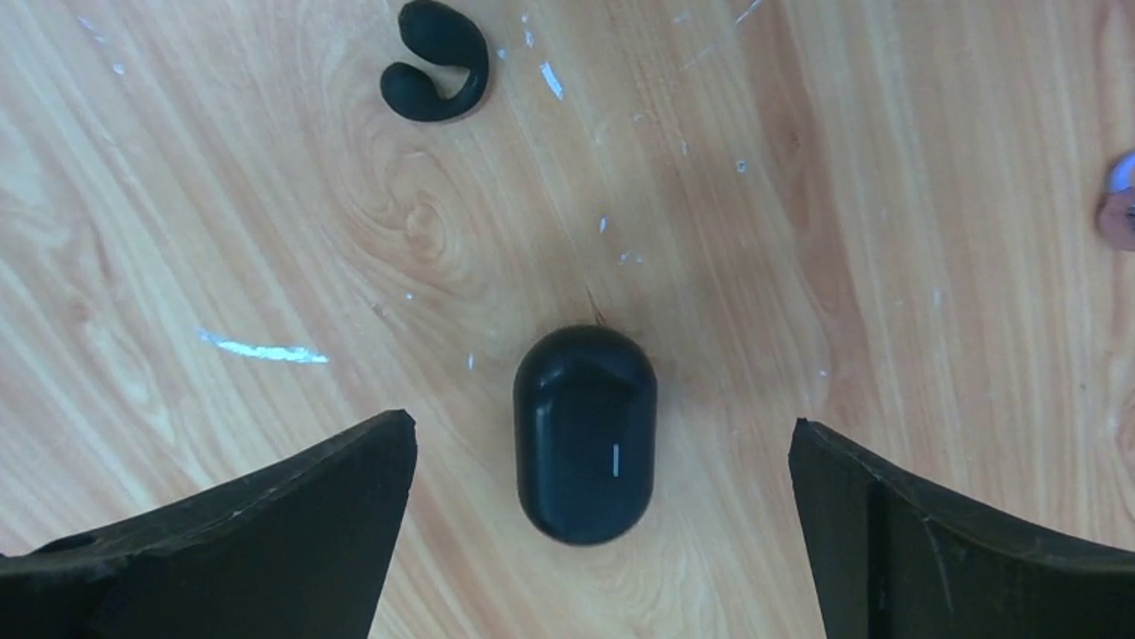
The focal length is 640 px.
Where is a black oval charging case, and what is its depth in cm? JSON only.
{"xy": [586, 386], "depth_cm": 16.7}
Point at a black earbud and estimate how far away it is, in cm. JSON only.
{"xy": [444, 40], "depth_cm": 14.4}
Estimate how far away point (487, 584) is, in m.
0.213
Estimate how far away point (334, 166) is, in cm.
16.0
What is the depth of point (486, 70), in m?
0.153
